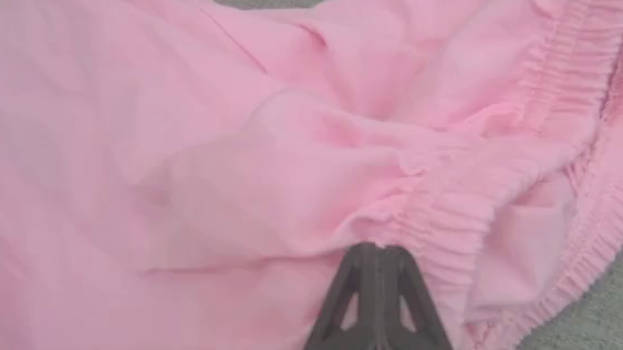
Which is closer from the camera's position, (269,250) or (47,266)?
(269,250)

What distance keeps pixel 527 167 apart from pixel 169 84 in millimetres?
103

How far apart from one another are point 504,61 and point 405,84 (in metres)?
0.035

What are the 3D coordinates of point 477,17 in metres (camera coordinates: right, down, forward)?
(0.043, -0.041, 0.140)

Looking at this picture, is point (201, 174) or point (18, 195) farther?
point (18, 195)

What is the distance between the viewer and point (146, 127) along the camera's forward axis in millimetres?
158

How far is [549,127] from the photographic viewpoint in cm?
12.8

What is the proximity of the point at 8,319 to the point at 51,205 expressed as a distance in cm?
3.5

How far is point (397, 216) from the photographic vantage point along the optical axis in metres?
0.116

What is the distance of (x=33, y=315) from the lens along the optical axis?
0.494ft

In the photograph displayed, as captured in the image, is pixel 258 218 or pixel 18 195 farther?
pixel 18 195

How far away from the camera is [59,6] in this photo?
0.192 m

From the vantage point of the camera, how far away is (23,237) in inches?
6.51

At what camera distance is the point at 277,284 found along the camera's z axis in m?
0.123

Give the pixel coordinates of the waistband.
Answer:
[622,90]

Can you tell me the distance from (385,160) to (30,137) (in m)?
0.122

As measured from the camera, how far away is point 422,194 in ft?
0.379

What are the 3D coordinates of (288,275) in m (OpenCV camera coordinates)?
(-0.005, 0.023, 0.123)
